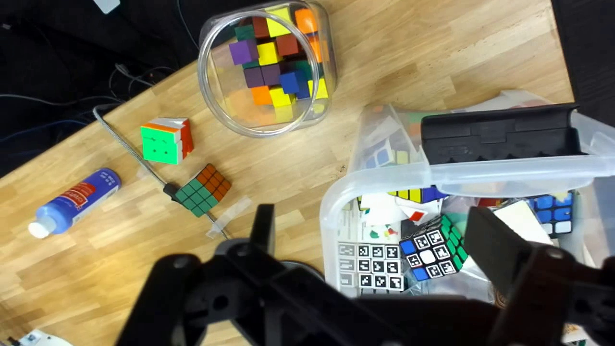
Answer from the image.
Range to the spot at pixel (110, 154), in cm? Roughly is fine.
Around 66 cm.

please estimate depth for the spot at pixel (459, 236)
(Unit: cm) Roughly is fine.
Its depth is about 44 cm.

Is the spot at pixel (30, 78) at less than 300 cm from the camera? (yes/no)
Yes.

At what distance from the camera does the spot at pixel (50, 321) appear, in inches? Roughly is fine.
Approximately 36 in.

